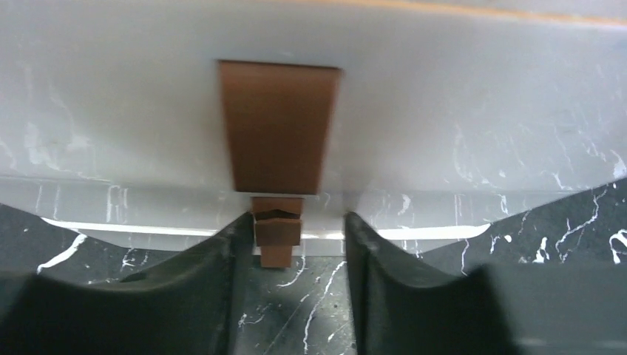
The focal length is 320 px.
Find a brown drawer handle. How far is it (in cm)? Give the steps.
Location: (278, 126)
Endpoints: (224, 125), (328, 132)
Apparent span = sqrt((328 - 224)**2 + (132 - 125)**2) = 104 px
Actual span ~ 2.2 cm
Distance from the camera = focal length * actual span / apparent span = 320 * 2.2 / 104 = 6.8 cm
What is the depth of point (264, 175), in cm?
8.6
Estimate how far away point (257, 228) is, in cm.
12.8
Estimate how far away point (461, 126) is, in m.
0.07
